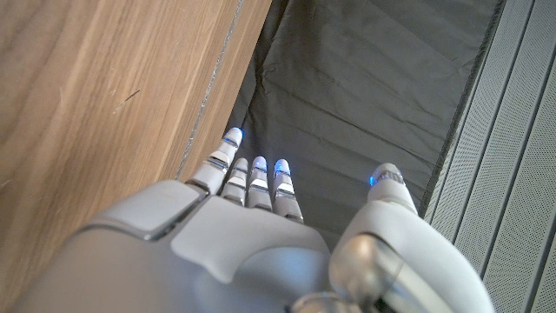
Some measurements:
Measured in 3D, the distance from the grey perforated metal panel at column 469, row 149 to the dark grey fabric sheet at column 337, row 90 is 124.0 centimeters.
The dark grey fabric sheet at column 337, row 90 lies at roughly 69.1 centimeters from the camera.
